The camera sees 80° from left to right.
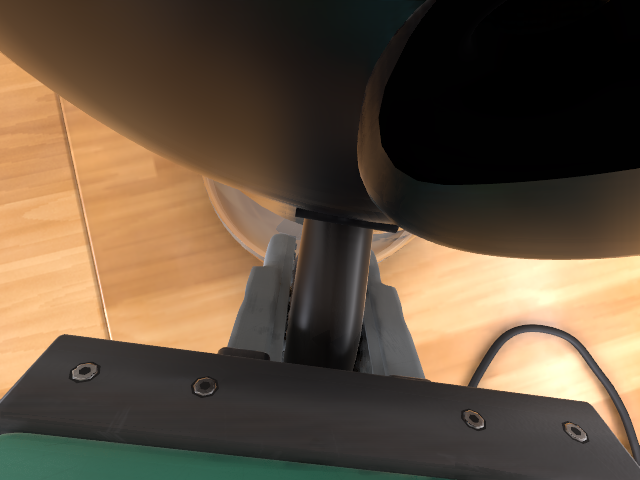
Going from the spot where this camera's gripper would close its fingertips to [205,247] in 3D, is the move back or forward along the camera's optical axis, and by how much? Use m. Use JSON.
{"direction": "forward", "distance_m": 0.119}

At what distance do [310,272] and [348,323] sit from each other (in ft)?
0.057

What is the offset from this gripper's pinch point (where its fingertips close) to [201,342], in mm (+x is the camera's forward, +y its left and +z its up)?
(112, 86, -66)

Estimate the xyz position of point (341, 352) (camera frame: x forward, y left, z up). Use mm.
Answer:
(104, -6, -31)

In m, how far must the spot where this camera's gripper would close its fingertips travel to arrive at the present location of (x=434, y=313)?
0.166

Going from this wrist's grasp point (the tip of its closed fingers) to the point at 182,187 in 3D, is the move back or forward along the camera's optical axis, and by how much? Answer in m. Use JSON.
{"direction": "forward", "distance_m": 0.122}

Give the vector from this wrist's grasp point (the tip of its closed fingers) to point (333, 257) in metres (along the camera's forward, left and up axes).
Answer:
(-0.059, -0.004, 0.004)

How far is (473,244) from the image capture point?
0.027 meters

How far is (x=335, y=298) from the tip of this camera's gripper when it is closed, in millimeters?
62

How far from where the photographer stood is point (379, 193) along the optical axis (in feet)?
0.074

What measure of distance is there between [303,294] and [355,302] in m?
0.015

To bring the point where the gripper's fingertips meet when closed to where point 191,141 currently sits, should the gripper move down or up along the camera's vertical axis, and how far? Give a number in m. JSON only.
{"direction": "up", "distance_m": 0.025}

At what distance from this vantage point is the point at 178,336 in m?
0.275

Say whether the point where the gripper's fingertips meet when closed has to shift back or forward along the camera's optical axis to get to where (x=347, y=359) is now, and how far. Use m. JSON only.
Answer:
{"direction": "back", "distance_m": 0.059}

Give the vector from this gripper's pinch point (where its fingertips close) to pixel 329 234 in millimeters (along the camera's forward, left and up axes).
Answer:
(-58, -3, 10)

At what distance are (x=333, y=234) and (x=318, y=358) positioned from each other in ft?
0.112

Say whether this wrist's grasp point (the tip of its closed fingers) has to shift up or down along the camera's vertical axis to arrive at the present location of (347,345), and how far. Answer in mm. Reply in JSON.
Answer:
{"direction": "down", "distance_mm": 20}

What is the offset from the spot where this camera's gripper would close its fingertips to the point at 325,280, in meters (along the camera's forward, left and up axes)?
(-0.060, -0.002, -0.002)

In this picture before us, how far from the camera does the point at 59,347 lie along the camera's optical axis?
7.0 centimetres

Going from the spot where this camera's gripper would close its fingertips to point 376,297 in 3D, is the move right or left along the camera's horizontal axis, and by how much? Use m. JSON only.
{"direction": "right", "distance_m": 0.019}
